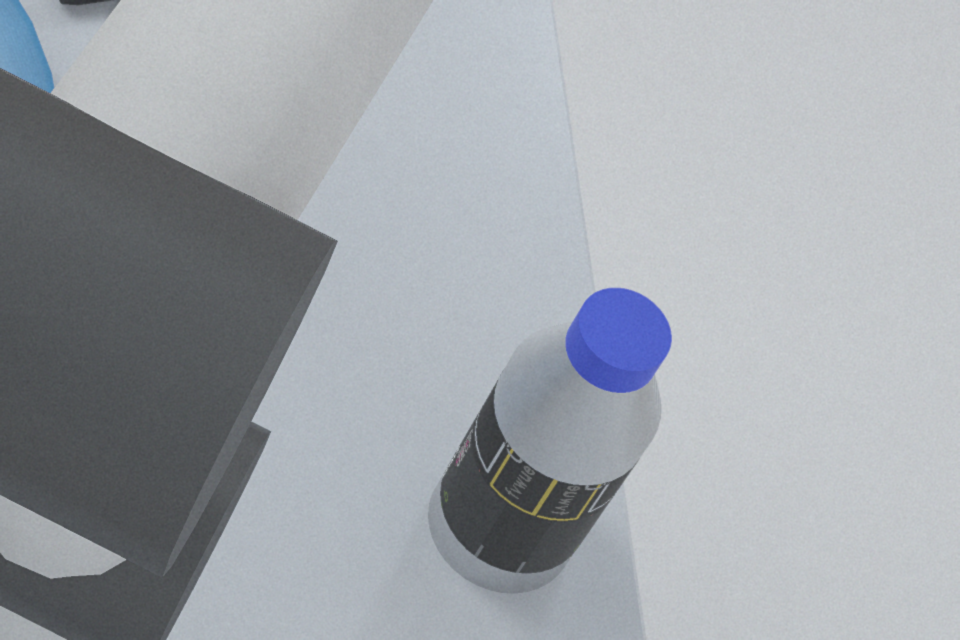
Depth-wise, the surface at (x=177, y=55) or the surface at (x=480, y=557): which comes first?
surface at (x=177, y=55)

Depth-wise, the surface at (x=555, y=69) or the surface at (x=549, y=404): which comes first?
surface at (x=549, y=404)

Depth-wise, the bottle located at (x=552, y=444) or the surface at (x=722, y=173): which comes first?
bottle located at (x=552, y=444)

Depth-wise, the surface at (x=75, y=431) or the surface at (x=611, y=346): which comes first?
surface at (x=75, y=431)

